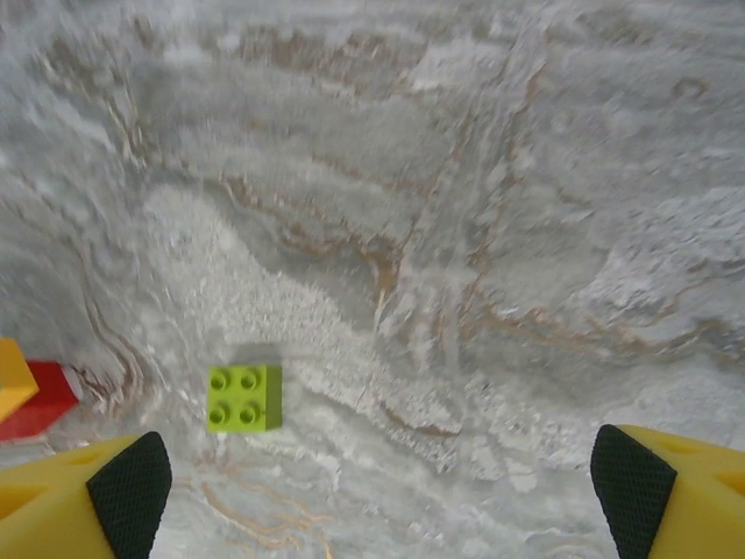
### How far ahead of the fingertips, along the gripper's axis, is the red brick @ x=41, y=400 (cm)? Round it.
12 centimeters

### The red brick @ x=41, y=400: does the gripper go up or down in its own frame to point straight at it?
down

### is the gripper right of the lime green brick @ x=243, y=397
yep

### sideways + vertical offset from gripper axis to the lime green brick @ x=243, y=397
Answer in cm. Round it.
left 6 centimeters, then down 7 centimeters

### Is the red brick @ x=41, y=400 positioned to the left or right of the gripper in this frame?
left

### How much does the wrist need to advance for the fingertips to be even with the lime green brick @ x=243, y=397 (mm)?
106 millimeters

